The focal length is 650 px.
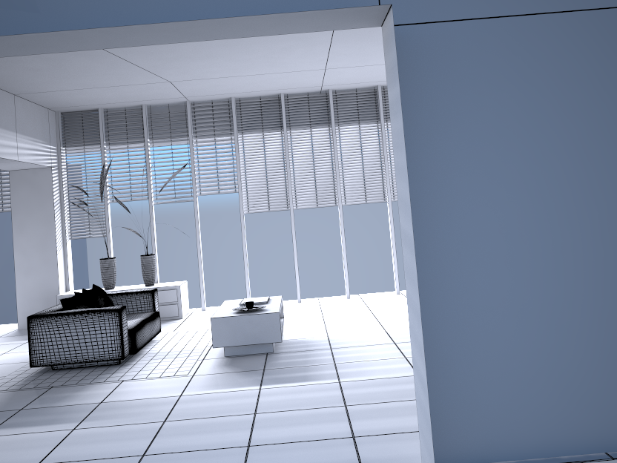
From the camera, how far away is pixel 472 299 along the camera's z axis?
3.33 metres

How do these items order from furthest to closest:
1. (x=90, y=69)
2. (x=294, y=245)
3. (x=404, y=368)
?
(x=294, y=245) > (x=90, y=69) > (x=404, y=368)

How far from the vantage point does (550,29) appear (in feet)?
10.8

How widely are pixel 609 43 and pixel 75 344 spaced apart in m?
5.12

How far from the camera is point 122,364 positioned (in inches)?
249

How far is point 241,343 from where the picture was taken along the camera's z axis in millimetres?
6210

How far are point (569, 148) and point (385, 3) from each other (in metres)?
1.20

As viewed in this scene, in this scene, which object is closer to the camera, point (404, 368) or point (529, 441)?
point (529, 441)

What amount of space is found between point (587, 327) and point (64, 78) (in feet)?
20.4

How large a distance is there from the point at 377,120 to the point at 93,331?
523 cm

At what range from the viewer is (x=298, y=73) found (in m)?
8.15

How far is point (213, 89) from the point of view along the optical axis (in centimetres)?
874

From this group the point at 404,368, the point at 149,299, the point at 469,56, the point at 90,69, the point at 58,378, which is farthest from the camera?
the point at 149,299

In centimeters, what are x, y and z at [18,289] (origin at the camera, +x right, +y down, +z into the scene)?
(-405, 81, 917)

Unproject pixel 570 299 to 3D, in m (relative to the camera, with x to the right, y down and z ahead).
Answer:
(1.31, 0.34, 3.34)

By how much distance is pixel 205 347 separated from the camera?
6.81 meters

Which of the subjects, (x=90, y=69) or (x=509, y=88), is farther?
(x=90, y=69)

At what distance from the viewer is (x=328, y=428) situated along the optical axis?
4054 mm

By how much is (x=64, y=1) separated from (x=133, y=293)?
4.79 meters

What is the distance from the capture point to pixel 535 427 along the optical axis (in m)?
3.35

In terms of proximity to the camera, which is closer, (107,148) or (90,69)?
(90,69)

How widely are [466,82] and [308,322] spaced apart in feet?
16.2

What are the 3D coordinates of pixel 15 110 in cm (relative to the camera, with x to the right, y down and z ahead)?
(-366, -151, 802)
